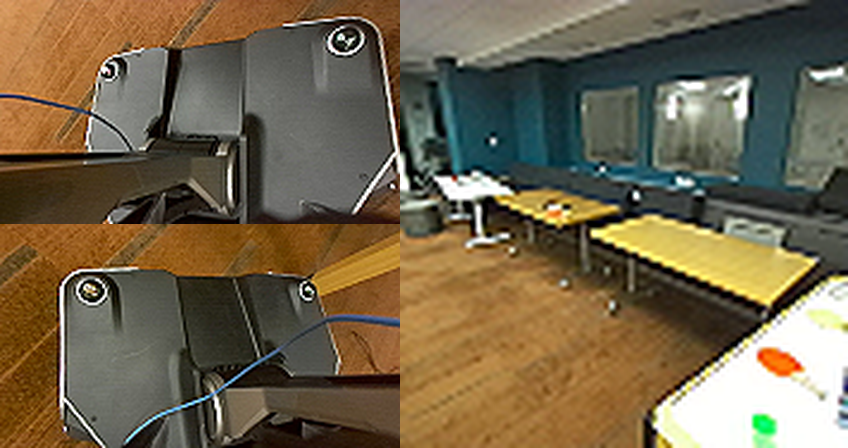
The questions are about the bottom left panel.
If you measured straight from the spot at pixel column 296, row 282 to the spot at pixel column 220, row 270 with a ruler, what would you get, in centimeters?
Measured in 3D, the distance from the spot at pixel column 296, row 282 to the spot at pixel column 220, row 270 is 34.6 centimeters.
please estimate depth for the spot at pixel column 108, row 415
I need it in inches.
From the lens, the spot at pixel column 108, row 415 is about 14.3 inches away.
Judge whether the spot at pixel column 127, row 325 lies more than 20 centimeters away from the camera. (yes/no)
Yes.
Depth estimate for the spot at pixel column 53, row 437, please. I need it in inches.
The depth of the spot at pixel column 53, row 437 is 23.3 inches.
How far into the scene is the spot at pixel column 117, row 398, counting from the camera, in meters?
The spot at pixel column 117, row 398 appears at a camera distance of 0.373 meters.
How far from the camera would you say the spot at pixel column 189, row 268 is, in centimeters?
The spot at pixel column 189, row 268 lies at roughly 81.2 centimeters from the camera.
